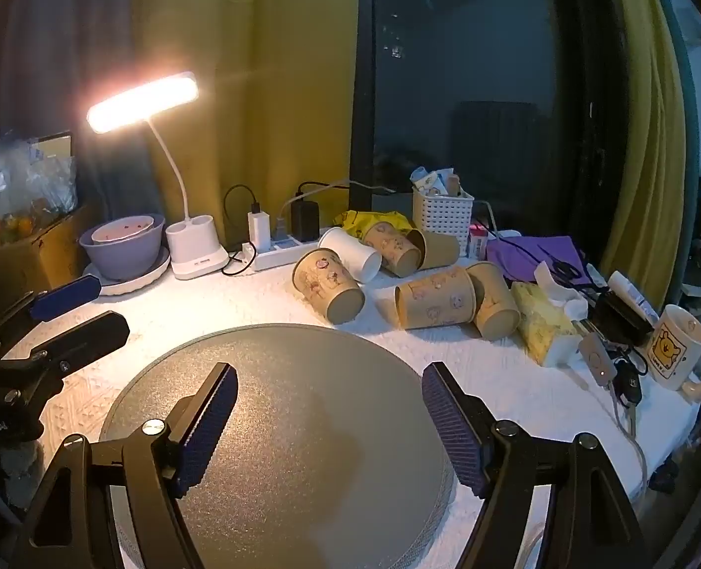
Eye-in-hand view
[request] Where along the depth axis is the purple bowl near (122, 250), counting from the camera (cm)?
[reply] 37.4
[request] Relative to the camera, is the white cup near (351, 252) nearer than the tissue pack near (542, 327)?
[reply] no
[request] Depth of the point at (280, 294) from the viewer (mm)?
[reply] 433
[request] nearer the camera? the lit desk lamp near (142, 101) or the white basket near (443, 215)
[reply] lit desk lamp
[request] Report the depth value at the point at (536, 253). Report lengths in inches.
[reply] 19.5
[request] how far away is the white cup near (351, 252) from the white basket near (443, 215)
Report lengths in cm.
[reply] 19.6
